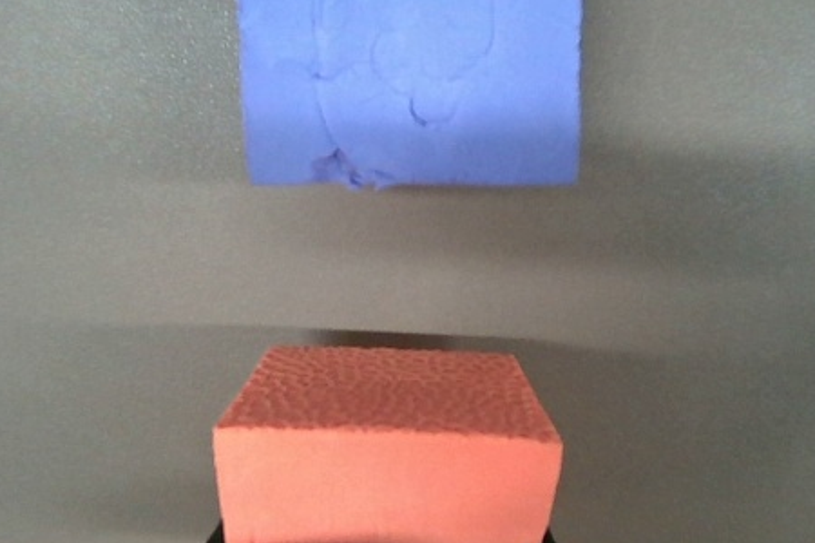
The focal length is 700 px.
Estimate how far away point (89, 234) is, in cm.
19.2
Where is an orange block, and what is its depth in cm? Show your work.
Pixel: (388, 478)
Edge pixels: (225, 526), (546, 526)
Span in the image = 546 - 225 = 321 px
Physical span: about 5.5 cm
Distance = focal length * physical span / span in the image = 700 * 5.5 / 321 = 12.0 cm
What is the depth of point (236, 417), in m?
0.12
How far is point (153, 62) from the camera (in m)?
0.18
